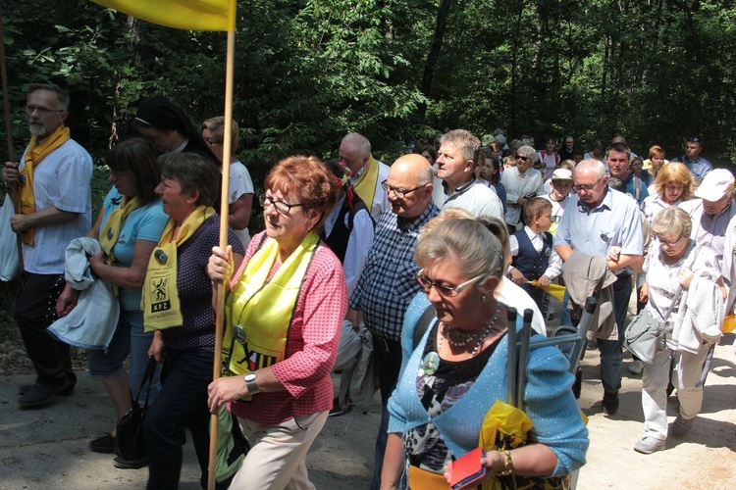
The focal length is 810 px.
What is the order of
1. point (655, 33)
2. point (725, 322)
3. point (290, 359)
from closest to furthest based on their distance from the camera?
point (290, 359), point (725, 322), point (655, 33)

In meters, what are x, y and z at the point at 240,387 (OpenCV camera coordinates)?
(-0.53, 0.60, 3.38)

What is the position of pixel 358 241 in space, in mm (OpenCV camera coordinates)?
(-64, -24, 5535)

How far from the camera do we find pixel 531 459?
242 centimetres

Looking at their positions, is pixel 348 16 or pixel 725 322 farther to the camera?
pixel 348 16

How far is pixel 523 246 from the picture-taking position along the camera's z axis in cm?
743

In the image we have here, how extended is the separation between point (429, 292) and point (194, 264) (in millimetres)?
1775

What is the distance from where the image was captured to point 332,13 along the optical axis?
483 inches

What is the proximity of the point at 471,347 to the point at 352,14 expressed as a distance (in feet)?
33.9

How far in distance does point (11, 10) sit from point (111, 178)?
253 inches

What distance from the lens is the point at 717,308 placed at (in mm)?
6117

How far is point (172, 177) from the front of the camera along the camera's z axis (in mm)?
4090

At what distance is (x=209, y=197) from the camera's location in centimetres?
421

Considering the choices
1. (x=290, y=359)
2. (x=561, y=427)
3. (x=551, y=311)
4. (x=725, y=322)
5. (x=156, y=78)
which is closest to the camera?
(x=561, y=427)

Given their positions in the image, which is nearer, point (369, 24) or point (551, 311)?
point (551, 311)

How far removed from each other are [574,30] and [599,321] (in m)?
28.2

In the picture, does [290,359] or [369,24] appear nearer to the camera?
[290,359]

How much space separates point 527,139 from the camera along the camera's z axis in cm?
1748

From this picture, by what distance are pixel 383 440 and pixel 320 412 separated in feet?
3.41

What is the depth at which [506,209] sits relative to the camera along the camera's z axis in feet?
35.9

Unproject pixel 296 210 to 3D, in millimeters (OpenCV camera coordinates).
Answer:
(-309, -151, 3502)

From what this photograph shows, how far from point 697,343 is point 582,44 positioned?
2800cm

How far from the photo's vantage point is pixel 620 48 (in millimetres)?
33625
